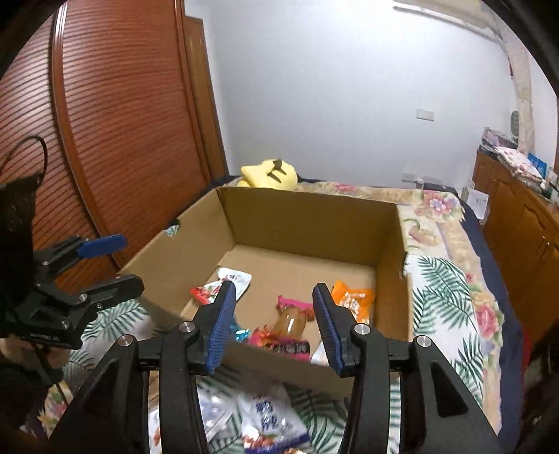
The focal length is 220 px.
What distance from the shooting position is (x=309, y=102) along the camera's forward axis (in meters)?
1.635

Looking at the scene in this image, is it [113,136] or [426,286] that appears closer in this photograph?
[426,286]

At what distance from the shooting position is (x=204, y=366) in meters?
0.062

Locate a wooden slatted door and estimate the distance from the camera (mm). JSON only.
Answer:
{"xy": [115, 139], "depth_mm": 618}

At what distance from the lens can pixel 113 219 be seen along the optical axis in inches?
26.63

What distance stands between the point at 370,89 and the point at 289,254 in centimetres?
174.3

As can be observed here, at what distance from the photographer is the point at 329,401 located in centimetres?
18.2

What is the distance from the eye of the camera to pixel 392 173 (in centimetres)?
173.5

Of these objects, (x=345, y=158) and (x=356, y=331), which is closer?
(x=356, y=331)

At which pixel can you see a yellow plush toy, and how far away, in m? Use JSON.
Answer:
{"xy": [270, 172], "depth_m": 1.034}

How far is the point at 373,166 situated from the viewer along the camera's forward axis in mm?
1772

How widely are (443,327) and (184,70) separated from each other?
53.94 inches

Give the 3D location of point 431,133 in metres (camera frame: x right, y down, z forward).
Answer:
(1.374, -0.852, 1.350)

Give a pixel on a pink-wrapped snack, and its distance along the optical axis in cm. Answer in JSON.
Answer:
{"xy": [289, 321], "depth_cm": 25.0}

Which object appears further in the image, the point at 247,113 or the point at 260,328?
the point at 247,113

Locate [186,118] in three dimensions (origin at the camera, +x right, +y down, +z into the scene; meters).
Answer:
(-0.464, -0.601, 0.956)

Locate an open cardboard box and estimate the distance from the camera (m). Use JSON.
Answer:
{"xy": [307, 223], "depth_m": 0.347}

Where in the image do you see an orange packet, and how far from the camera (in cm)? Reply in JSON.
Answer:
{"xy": [353, 300], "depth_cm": 27.9}

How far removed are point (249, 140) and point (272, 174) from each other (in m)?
1.247

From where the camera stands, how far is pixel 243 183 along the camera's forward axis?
950 mm

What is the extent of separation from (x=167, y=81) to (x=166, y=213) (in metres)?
0.674

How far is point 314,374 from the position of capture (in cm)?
14.0
